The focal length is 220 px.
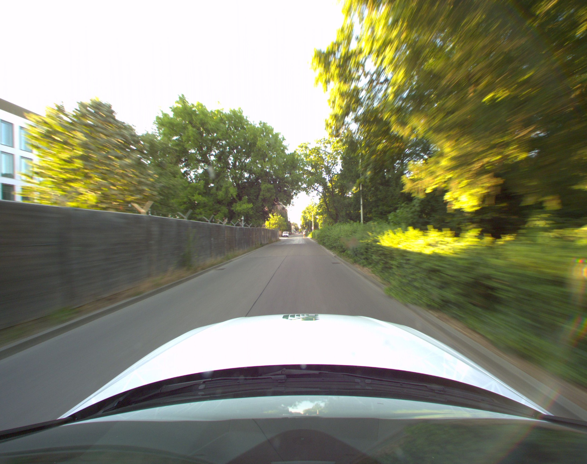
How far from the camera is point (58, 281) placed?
14.2 feet

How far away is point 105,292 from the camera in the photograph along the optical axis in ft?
17.4

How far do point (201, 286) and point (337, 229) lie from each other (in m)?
10.9

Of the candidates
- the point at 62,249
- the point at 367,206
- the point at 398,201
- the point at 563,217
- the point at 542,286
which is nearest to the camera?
the point at 542,286

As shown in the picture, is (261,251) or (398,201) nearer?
(398,201)

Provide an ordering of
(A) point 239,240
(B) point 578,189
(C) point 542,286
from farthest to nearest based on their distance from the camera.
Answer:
(A) point 239,240, (B) point 578,189, (C) point 542,286

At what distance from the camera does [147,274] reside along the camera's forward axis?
6804 millimetres

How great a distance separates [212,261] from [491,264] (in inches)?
437

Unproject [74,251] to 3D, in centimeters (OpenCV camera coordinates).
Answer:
(-471, 43, 465)

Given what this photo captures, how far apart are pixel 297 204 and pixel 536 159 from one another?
26.5m

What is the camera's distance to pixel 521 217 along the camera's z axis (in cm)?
755

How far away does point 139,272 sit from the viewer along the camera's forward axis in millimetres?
6464

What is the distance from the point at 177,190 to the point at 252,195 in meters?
10.7

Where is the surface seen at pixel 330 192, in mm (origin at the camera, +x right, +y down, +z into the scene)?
(6597, -7714, 44416)

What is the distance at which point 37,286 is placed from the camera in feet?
13.1

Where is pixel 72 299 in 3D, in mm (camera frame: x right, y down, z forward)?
(-4629, 1403, 4524)

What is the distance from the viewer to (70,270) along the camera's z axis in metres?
4.53

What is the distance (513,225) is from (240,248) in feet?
51.7

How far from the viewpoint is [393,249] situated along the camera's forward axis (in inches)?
231

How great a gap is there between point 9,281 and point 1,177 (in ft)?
127

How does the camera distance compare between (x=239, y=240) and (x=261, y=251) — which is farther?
(x=261, y=251)

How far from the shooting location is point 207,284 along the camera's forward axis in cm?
734
